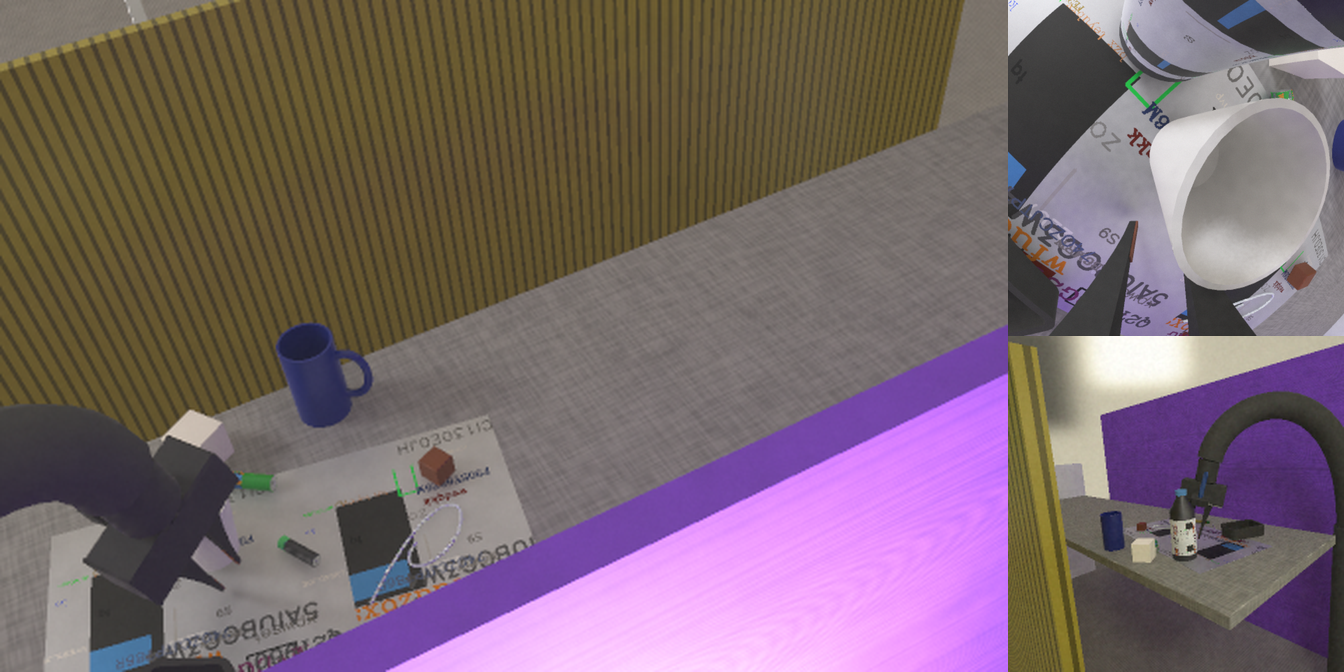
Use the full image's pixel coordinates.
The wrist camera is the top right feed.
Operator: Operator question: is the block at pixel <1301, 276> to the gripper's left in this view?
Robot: nope
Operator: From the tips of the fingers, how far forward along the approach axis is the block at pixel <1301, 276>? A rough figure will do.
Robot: 4 cm
